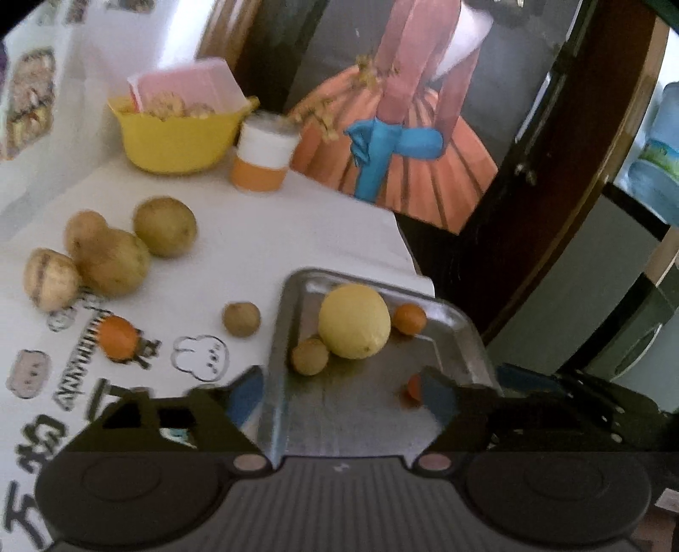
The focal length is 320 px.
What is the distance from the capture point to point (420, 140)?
2.319 feet

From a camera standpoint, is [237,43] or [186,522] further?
[237,43]

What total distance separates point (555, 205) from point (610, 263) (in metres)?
0.24

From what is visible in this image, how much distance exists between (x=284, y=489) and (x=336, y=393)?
17.2cm

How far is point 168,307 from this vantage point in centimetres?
21.9

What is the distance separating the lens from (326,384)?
0.732 ft

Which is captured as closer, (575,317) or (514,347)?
(575,317)

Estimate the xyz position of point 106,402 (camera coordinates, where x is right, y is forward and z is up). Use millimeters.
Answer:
(-142, 143, -64)

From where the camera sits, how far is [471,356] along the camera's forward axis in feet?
0.96

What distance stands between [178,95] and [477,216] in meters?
0.83

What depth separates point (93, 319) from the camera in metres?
0.18

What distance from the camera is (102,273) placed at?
6.76 inches

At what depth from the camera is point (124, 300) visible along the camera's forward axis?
0.20 meters

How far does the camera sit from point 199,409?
0.269ft

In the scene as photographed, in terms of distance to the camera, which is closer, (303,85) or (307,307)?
(307,307)

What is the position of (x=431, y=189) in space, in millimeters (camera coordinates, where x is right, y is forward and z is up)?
(242, 798, 289)

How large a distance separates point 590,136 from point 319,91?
71.7 centimetres
